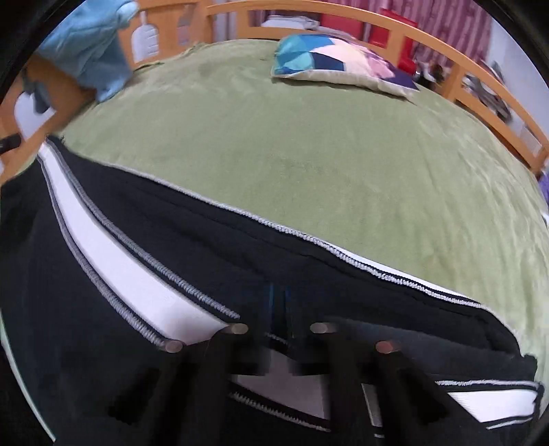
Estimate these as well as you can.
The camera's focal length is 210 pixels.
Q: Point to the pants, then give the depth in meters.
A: (171, 274), 0.123 meters
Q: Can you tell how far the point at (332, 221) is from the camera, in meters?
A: About 0.170 meters
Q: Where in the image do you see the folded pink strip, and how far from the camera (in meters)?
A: Not visible
